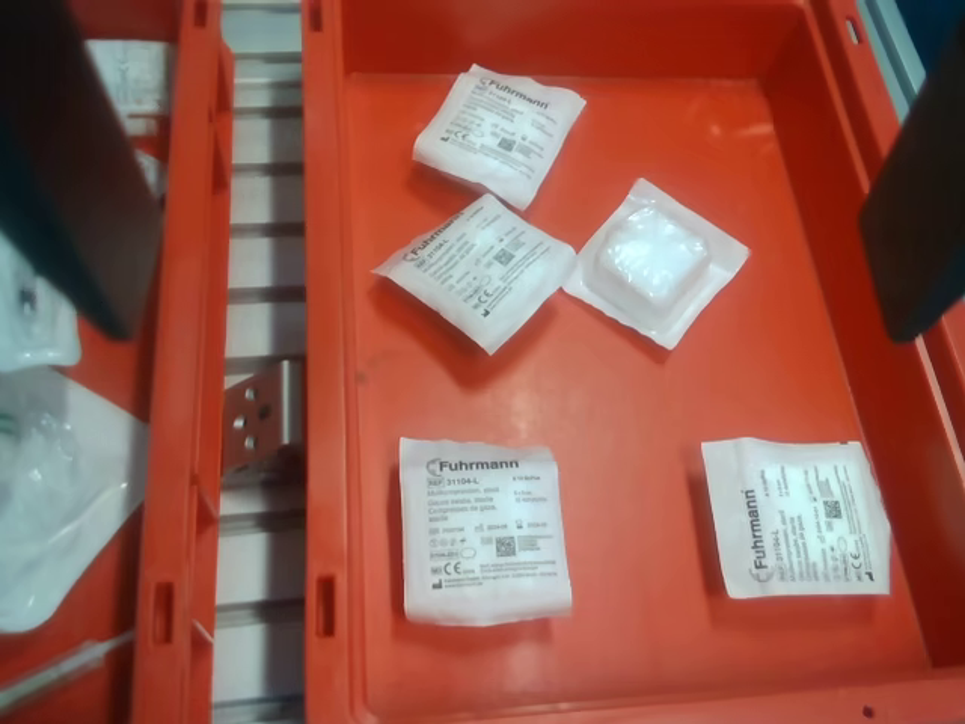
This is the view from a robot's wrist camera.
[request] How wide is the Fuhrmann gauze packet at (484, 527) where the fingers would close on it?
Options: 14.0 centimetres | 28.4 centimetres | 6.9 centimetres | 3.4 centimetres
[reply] 6.9 centimetres
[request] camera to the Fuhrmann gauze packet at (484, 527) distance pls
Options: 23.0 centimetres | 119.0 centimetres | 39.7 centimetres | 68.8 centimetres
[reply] 39.7 centimetres
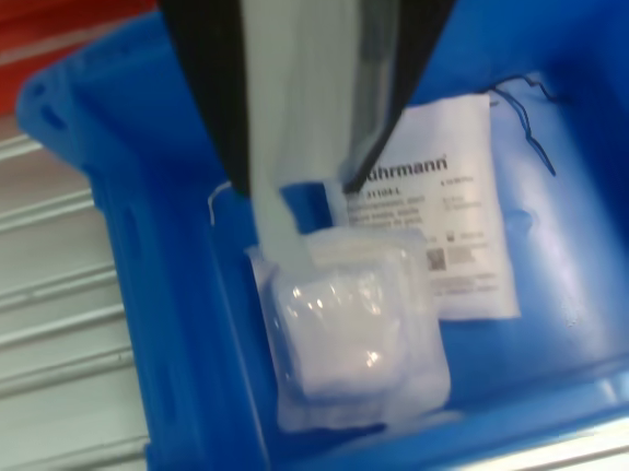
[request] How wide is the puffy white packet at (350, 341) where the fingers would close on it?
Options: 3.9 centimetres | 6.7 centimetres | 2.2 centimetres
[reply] 6.7 centimetres
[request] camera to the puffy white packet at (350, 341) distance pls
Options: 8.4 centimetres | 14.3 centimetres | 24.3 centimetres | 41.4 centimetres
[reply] 24.3 centimetres
